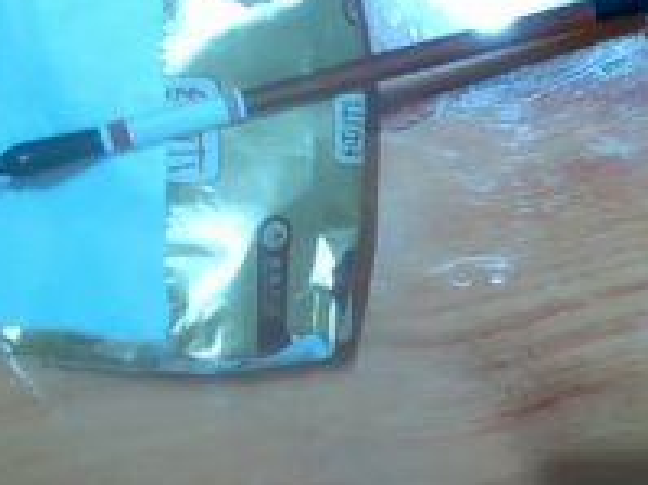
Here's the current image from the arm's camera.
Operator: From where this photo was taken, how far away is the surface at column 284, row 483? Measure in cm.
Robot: The surface at column 284, row 483 sits about 43.5 cm away.
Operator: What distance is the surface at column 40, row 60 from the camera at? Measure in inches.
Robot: About 15.1 in.
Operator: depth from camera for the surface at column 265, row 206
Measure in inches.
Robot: The surface at column 265, row 206 sits about 14.9 in away.
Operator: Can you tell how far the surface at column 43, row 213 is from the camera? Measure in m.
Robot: Its depth is about 0.382 m.
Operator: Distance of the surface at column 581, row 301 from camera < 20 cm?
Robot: No
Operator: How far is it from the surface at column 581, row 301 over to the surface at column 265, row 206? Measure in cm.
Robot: ~10.2 cm
